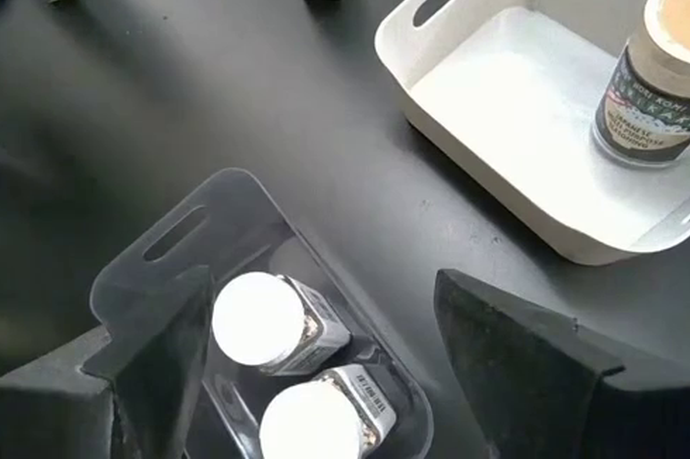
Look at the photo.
**how much do we shift the wrist sideways to center the fingers on the white-lidded spice jar at pixel (663,106)
Answer in inches. A rough figure will do. Use a full sentence.**
The lateral offset of the white-lidded spice jar at pixel (663,106) from the gripper fingertips is 7 in right.

**What is the depth value of the white-lidded spice jar at pixel (663,106) in inches? A rough figure will do. Use a full sentence.**
The photo places the white-lidded spice jar at pixel (663,106) at a depth of 8 in.

**Vertical misalignment, gripper frame, to the white-lidded spice jar at pixel (663,106): how much and which way in inches? A rough figure will do. Use a full sentence.**
In the tool frame, the up-or-down offset from the tool line to the white-lidded spice jar at pixel (663,106) is 1 in up.

**If the gripper moves 0.9 in in the direction it points, is it still short of the white lid at pixel (310,430), or not?**
yes

**Which direction, up or down in its own view, must the hand go to point right at the white lid at pixel (310,430)? Use a full sentence.**
In the wrist camera frame, the gripper points at the white lid at pixel (310,430) by going down.

